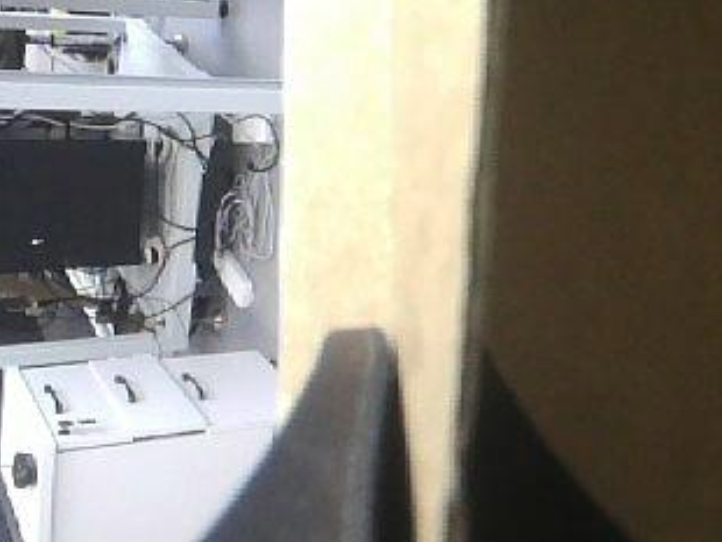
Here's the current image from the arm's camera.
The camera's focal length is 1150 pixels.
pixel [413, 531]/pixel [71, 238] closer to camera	pixel [413, 531]
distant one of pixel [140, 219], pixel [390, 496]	pixel [140, 219]
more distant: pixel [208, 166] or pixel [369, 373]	pixel [208, 166]
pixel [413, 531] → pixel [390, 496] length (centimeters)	0.5
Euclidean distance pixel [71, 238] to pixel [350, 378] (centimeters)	277.4
